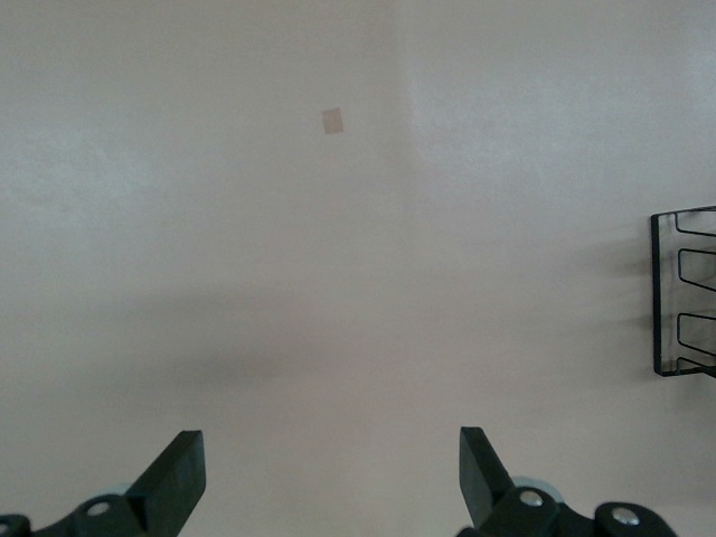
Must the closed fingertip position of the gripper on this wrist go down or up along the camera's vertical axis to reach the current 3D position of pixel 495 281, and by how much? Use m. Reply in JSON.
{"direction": "up", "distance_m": 0.052}

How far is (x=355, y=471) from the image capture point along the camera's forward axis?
0.619 metres

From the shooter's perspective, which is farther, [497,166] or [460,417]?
[460,417]

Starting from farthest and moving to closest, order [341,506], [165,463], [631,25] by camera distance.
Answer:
1. [341,506]
2. [631,25]
3. [165,463]

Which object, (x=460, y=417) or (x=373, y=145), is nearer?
(x=373, y=145)

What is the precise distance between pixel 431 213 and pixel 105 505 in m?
0.505

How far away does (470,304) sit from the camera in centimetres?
58.6

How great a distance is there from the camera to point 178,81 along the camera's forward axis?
0.535 metres

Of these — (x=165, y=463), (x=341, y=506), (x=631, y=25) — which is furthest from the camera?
(x=341, y=506)

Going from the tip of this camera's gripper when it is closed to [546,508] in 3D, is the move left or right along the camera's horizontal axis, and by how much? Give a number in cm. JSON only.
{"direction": "right", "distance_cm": 5.3}

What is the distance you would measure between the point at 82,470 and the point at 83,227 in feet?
1.133

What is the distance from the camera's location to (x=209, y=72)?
534 millimetres

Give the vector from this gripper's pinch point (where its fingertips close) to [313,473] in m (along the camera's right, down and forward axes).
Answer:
(-0.058, 0.225, 0.454)

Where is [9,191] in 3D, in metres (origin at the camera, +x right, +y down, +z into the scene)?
(-0.451, -0.104, 0.551)

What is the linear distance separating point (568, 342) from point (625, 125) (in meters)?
0.295

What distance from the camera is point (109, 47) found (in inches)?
20.76

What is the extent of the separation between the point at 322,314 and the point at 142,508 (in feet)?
1.548

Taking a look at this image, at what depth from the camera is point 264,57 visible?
533 millimetres

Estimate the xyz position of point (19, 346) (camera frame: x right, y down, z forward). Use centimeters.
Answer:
(-46.3, 9.9, 58.2)

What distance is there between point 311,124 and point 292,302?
9.10 inches

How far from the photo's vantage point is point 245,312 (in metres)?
0.581

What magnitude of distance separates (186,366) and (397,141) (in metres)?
0.413

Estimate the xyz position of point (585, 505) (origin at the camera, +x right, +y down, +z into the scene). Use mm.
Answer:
(331, 342, 635)

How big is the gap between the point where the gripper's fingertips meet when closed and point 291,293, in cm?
42.4

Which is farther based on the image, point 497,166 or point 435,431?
point 435,431

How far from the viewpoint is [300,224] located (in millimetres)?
565

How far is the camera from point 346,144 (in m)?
0.551
